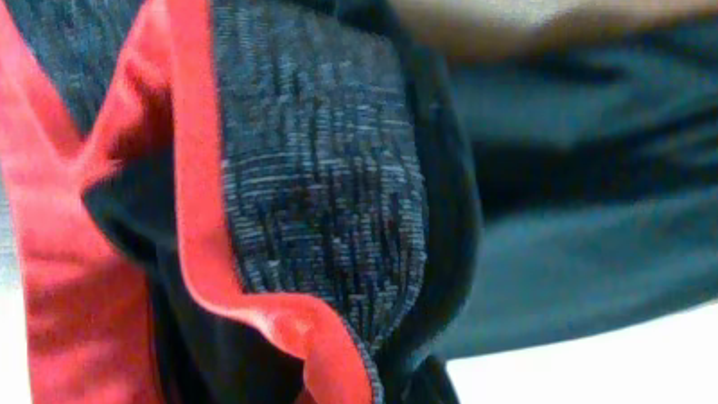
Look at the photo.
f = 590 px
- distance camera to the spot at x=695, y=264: 0.314 meters
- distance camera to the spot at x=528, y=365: 0.339 meters
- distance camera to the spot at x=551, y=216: 0.268 meters
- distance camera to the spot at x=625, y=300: 0.318 meters
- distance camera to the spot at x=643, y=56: 0.257 meters
